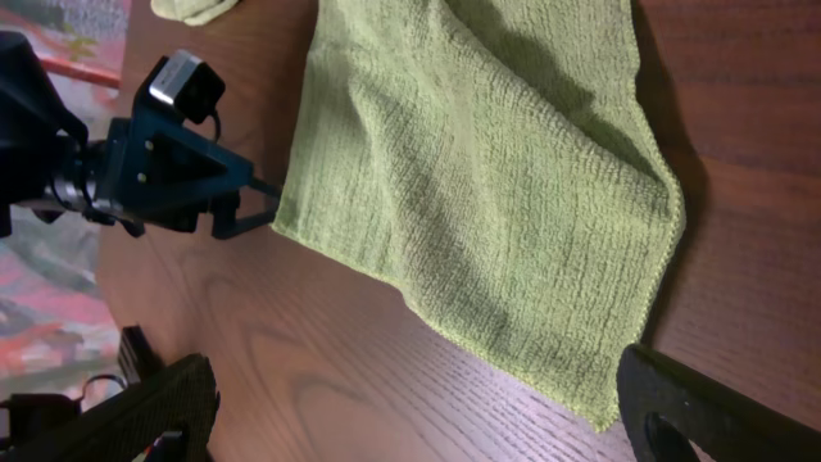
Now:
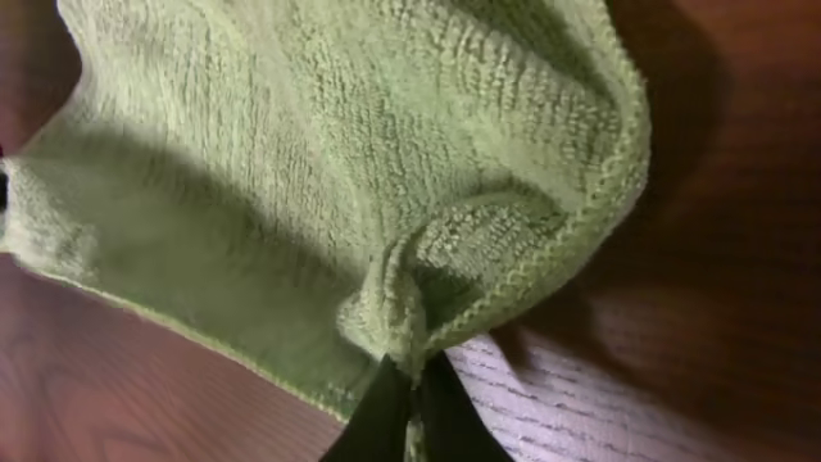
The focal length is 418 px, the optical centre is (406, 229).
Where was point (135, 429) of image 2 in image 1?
[281, 329]
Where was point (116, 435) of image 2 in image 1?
[263, 332]
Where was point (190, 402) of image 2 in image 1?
[332, 317]
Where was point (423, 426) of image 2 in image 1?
on the gripper
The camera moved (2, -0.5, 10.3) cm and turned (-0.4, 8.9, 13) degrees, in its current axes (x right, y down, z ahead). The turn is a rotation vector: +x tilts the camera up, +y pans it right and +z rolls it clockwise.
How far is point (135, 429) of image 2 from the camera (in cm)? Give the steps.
Match in image 1: (281, 329)
Lens distortion: small
Corrected for the turn = (281, 329) rotated by (0.4, -8.9, -13) degrees = (235, 366)
Parallax in x = 235 − 135 = 100 px
Pixels from centre = 235 − 406 = -171 px
Depth = (focal length × move right − pixels from centre × move ahead) / parallax = (418 × 2 − (-171) × 10.3) / 100 = (836 − (-1761.3)) / 100 = 2597.3 / 100 = 26.0 cm
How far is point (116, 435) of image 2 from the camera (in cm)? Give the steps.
Match in image 1: (263, 332)
Lens distortion: small
Corrected for the turn = (263, 332) rotated by (0.4, -8.9, -13) degrees = (216, 374)
Parallax in x = 216 − 116 = 100 px
Pixels from centre = 216 − 406 = -190 px
Depth = (focal length × move right − pixels from centre × move ahead) / parallax = (418 × 2 − (-190) × 10.3) / 100 = (836 − (-1957)) / 100 = 2793 / 100 = 27.9 cm
